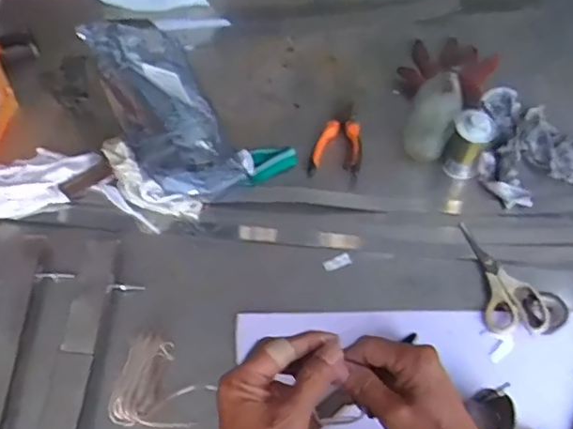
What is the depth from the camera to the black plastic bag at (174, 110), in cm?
81.6
